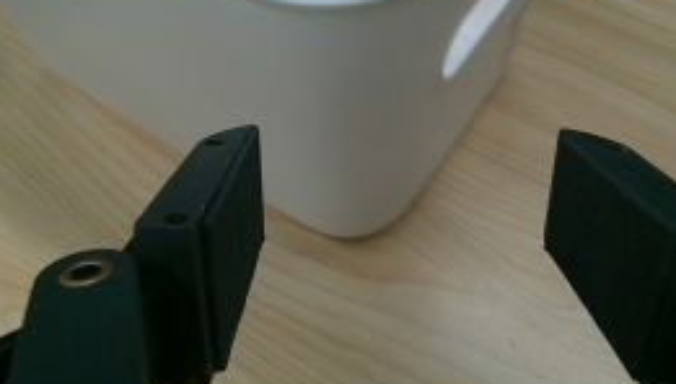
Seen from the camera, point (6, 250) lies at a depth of 10.8 in.
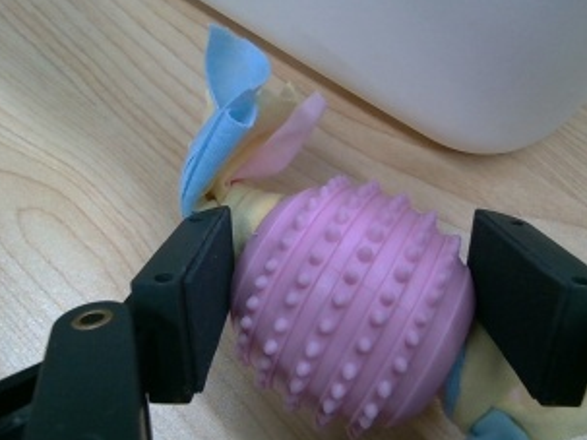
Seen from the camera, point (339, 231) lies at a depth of 3.2 in.
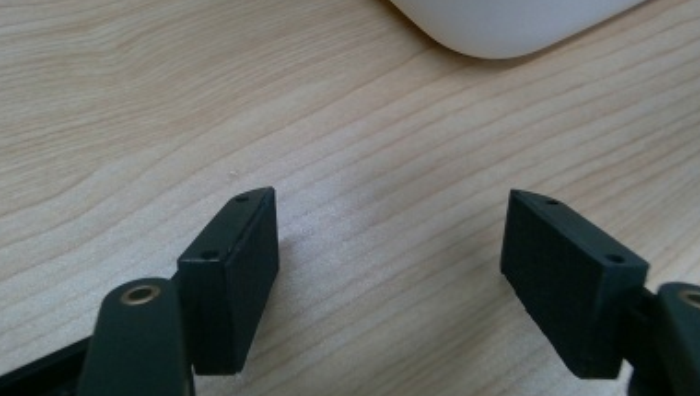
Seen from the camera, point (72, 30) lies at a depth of 5.7 in.
